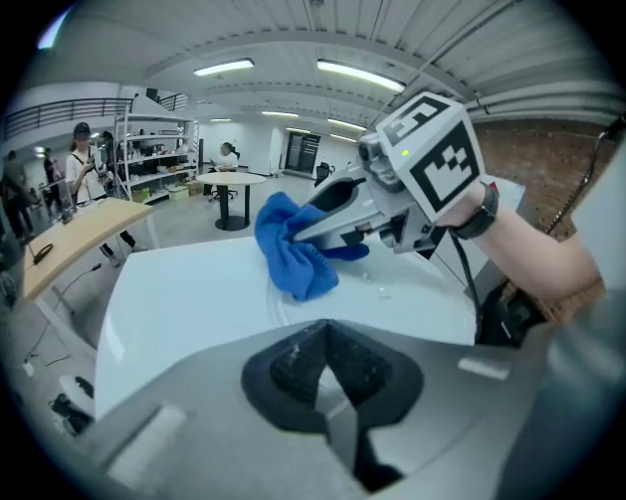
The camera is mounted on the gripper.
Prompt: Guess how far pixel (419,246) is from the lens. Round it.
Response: 15 centimeters

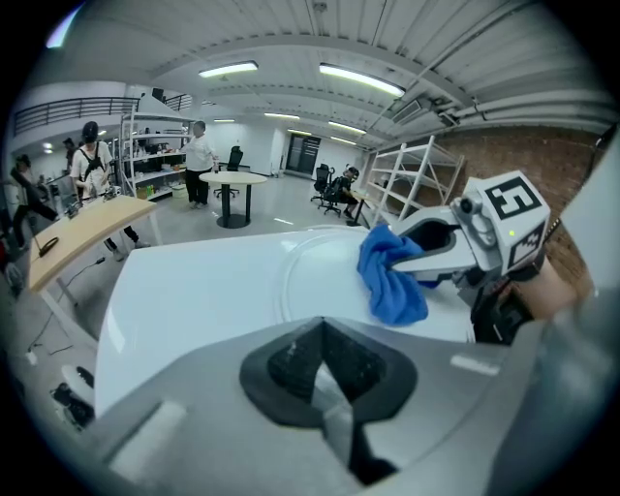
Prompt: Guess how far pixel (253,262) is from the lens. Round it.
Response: 16 centimeters

